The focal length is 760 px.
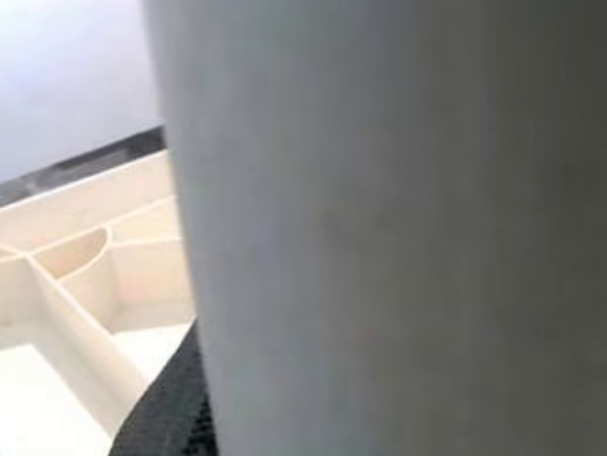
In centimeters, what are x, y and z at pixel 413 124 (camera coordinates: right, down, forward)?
(0.7, -0.6, 4.4)

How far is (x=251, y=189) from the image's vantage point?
5.1 centimetres

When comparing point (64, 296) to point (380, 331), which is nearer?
point (380, 331)

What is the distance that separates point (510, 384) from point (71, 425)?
0.27 metres

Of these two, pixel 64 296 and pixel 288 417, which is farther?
pixel 64 296

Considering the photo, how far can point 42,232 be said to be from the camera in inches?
14.51

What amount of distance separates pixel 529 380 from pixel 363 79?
23 millimetres

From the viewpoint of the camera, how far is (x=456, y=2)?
0.04 m

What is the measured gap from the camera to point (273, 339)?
55 millimetres

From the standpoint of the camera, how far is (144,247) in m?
0.36

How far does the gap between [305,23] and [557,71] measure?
0.048ft

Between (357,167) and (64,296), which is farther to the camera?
(64,296)

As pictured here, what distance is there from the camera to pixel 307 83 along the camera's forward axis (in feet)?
0.15

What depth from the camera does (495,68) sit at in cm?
4.1

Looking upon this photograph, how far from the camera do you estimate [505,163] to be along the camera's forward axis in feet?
0.14

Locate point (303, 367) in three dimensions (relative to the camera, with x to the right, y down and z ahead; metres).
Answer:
(0.000, 0.010, 0.055)

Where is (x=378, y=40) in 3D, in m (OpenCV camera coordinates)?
(0.004, -0.011, 0.042)

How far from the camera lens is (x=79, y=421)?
0.960ft
